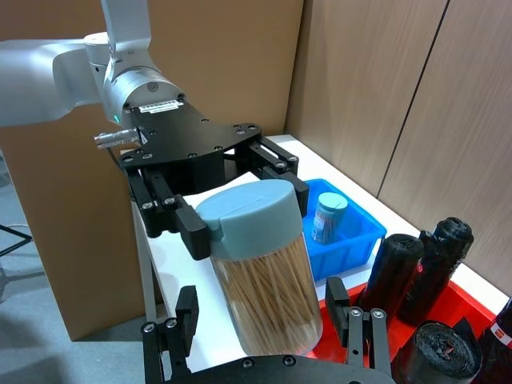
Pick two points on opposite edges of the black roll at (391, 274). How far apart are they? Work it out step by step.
True size: about 3.8 cm
Edge pixels: (373, 266), (408, 283)
Size in pixels = sqrt((408 - 373)^2 + (283 - 266)^2) = 39 px
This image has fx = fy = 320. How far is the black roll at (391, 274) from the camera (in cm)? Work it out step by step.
Distance = focal length * true size / size in pixels = 320 * 3.8 / 39 = 31.2 cm
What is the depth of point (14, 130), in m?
0.63
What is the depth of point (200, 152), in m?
0.18
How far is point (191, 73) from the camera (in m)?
0.75
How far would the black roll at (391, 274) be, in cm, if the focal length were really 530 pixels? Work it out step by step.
Distance = focal length * true size / size in pixels = 530 * 3.8 / 39 = 51.6 cm
